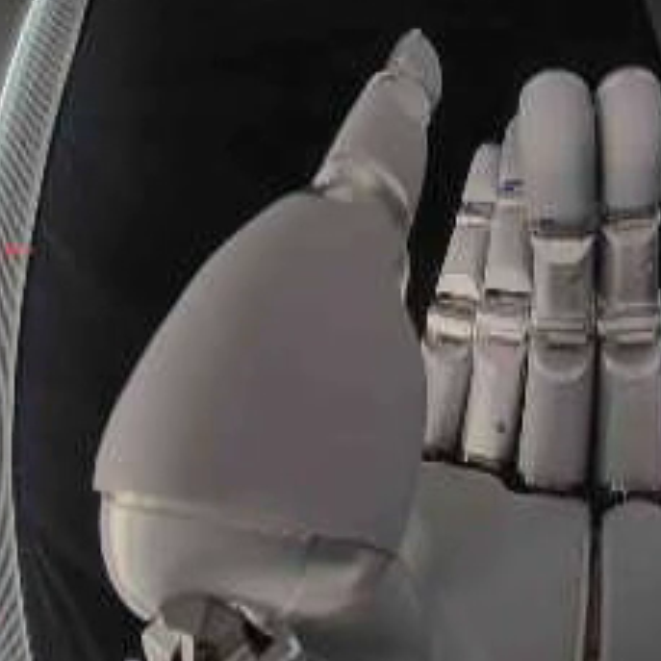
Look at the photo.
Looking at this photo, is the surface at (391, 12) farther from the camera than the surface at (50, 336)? no
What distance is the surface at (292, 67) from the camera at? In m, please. Seen from the camera, the surface at (292, 67) lies at a depth of 0.762 m.
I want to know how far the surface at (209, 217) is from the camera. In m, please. The camera is separated from the surface at (209, 217) by 0.807 m.
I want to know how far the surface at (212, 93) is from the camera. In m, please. The depth of the surface at (212, 93) is 0.851 m.
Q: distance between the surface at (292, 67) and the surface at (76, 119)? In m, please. The real-world distance between the surface at (292, 67) and the surface at (76, 119) is approximately 0.883 m.
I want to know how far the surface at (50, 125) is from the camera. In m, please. The camera sees the surface at (50, 125) at a depth of 1.169 m.
